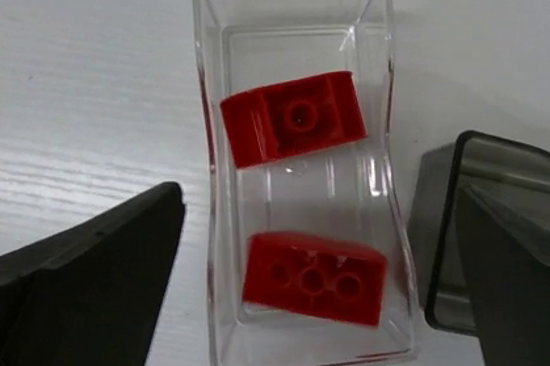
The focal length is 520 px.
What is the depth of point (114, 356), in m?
0.106
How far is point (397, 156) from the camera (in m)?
0.270
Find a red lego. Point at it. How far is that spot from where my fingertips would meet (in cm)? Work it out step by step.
Where the fingertips would meet: at (316, 197), depth: about 14.9 cm
Red lego: at (280, 121), depth: about 22.1 cm
Forward = object depth - fingertip depth = 22.1 - 14.9 = 7.2 cm
Right of the fingertips: about -1.9 cm
Down from the fingertips: about -2.3 cm
Total distance = sqrt(forward^2 + right^2 + down^2) = sqrt(7.2^2 + (-1.9)^2 + (-2.3)^2) = 7.8 cm
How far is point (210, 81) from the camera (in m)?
0.262
